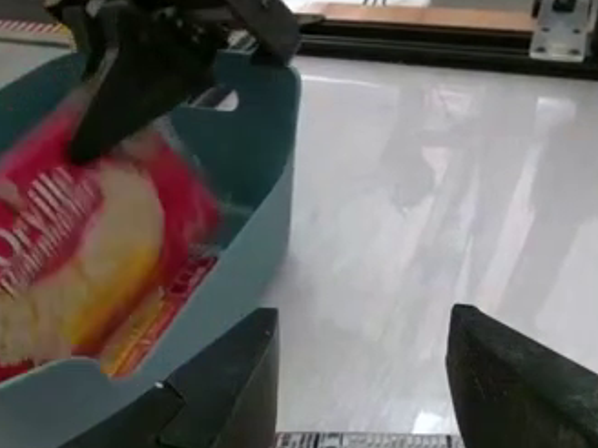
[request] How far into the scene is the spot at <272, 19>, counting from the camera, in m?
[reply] 0.250 m.
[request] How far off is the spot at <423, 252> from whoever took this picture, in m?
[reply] 0.393 m.
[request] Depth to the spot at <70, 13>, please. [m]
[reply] 0.320 m.
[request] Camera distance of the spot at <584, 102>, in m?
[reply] 0.525 m.
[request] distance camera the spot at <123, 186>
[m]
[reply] 0.293 m.
